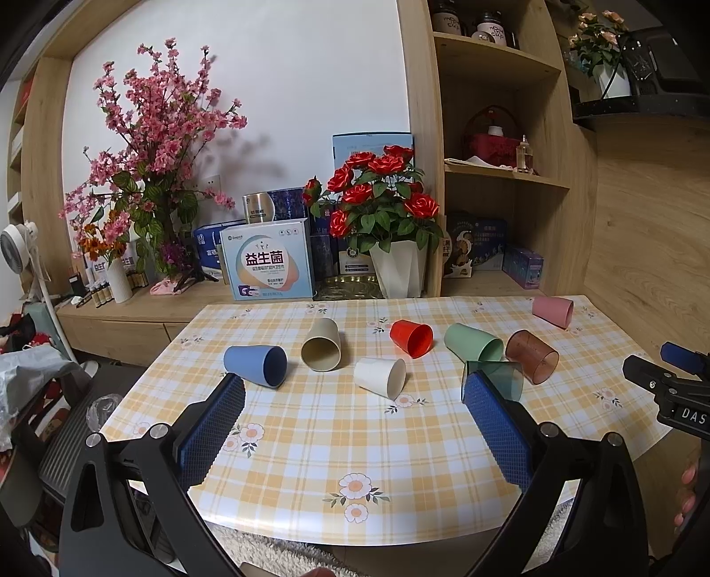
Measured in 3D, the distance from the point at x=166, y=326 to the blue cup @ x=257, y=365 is 25 inches.
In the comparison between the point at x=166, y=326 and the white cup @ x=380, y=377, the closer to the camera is the white cup @ x=380, y=377.
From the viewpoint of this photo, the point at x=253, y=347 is 17 inches away.
